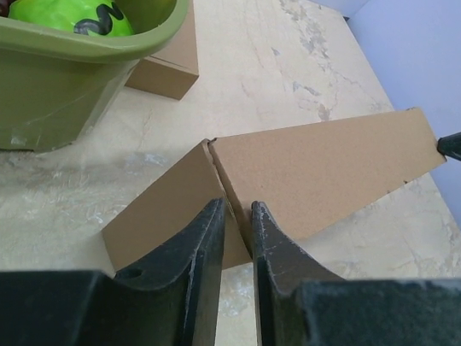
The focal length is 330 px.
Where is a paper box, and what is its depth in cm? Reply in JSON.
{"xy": [317, 172], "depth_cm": 19.5}
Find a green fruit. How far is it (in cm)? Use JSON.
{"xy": [71, 7], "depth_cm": 20.6}
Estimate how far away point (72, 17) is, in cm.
20.5
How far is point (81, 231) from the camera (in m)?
0.274
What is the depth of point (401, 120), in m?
0.297
